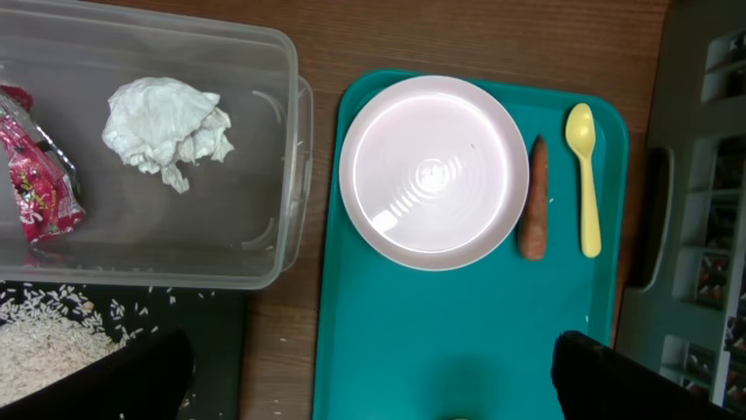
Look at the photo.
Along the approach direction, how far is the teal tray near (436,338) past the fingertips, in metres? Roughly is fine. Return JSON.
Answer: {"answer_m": 0.22}
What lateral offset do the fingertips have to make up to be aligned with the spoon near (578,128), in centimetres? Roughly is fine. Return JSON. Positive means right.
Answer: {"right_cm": 21}
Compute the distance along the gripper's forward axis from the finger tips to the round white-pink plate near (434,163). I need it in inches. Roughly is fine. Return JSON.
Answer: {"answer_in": 12}
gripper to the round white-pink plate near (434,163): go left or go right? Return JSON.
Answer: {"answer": "right"}
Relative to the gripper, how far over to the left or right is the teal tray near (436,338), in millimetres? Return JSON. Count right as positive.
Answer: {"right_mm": 64}
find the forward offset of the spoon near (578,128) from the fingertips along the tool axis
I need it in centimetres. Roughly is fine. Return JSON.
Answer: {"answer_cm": 31}
